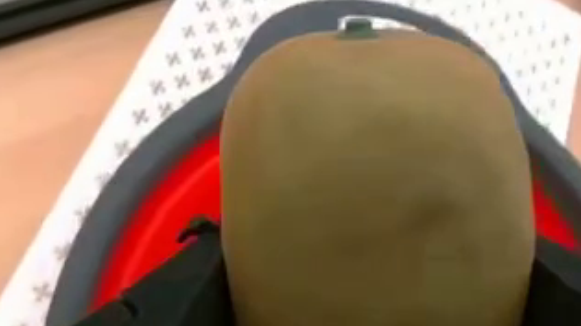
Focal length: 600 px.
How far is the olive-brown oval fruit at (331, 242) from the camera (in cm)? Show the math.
True span: about 4.6 cm
Edge pixels: (222, 245), (533, 237)
Span in pixels = sqrt((533 - 222)^2 + (245 - 237)^2) = 311 px
Depth = focal length * true span / span in pixels = 600 * 4.6 / 311 = 8.9 cm
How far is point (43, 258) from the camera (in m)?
0.225
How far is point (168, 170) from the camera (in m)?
0.179
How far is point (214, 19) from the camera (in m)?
0.282
